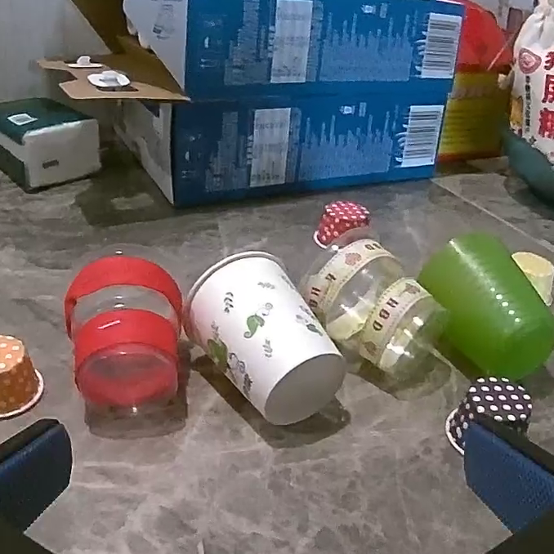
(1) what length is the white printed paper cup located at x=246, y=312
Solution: 9.9 centimeters
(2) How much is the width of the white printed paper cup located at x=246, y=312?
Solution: 5.9 centimeters
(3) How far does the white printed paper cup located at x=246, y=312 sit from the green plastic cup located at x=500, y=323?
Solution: 15.2 centimeters
